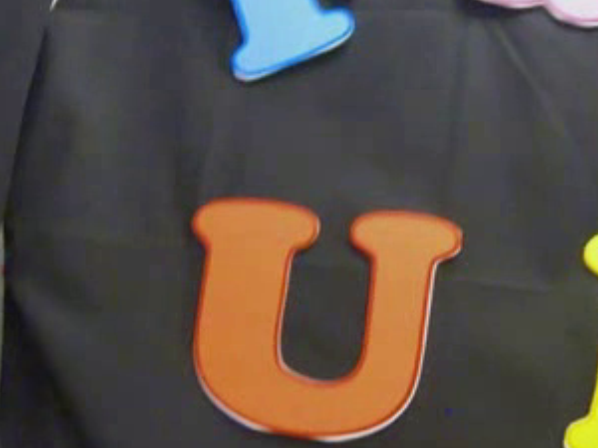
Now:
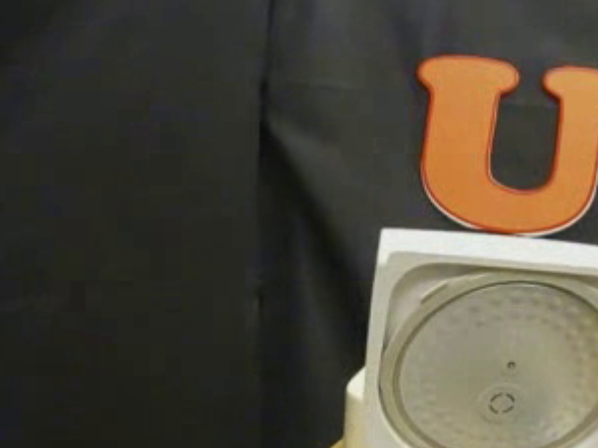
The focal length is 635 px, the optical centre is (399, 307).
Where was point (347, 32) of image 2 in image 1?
[113, 164]
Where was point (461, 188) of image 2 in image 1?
[244, 378]
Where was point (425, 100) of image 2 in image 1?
[200, 260]
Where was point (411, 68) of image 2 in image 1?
[186, 217]
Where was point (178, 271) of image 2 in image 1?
out of view
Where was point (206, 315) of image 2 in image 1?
out of view
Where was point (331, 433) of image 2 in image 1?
out of view
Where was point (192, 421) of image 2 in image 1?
out of view
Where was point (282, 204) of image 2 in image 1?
[30, 384]
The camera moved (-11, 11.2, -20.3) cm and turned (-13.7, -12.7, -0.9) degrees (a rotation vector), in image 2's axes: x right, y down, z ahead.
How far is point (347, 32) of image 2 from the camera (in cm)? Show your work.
In image 1: (113, 164)
Lens distortion: too large to triangulate
Estimated depth ≈ 90.4 cm
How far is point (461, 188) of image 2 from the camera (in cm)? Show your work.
In image 1: (244, 378)
Lens distortion: too large to triangulate
Estimated depth ≈ 92.0 cm
